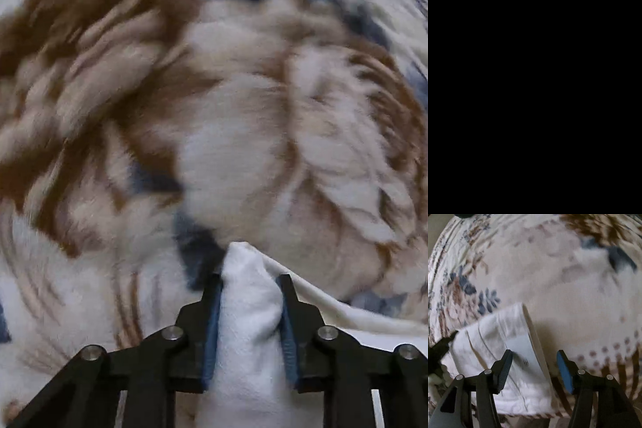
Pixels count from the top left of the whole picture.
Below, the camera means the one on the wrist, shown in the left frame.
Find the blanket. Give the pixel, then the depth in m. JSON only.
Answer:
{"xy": [200, 109], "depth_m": 0.092}

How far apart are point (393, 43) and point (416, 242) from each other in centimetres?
12.7

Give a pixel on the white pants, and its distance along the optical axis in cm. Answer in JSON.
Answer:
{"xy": [249, 330], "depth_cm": 8.6}

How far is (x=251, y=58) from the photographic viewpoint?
9.4 centimetres

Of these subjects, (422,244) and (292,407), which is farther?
(422,244)

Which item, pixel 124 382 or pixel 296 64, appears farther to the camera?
pixel 296 64

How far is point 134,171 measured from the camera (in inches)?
3.47

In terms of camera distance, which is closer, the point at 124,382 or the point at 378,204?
the point at 124,382

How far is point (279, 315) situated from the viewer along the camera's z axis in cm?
8.9

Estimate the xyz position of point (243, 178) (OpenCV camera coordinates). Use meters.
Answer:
(0.010, -0.013, 0.093)

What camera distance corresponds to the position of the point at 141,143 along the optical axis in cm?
8.9

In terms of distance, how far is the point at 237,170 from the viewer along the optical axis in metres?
0.093

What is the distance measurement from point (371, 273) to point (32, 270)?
0.448 feet

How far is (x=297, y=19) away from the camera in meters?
0.102

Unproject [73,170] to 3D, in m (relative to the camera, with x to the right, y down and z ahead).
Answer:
(-0.050, -0.015, 0.085)

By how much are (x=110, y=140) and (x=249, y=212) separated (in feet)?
0.183

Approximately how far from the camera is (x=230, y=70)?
0.093 metres

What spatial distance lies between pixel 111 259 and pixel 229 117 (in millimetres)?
64

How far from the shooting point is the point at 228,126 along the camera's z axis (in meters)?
0.092
